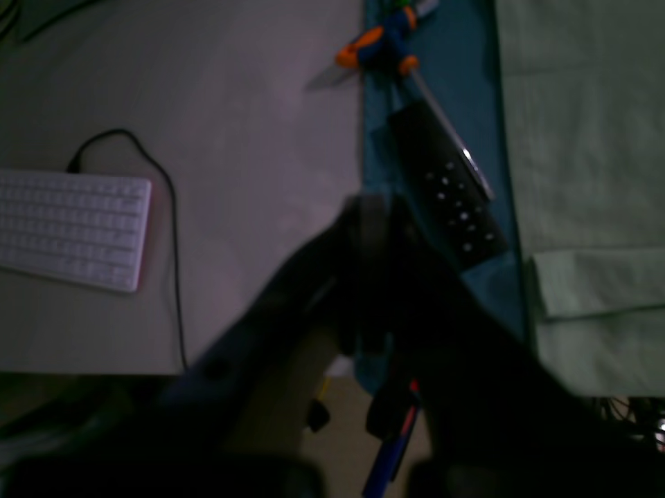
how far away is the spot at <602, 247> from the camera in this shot 25.4 centimeters.
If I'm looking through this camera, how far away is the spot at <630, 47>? 26.8 centimeters.
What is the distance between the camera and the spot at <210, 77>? 44.4 centimeters.
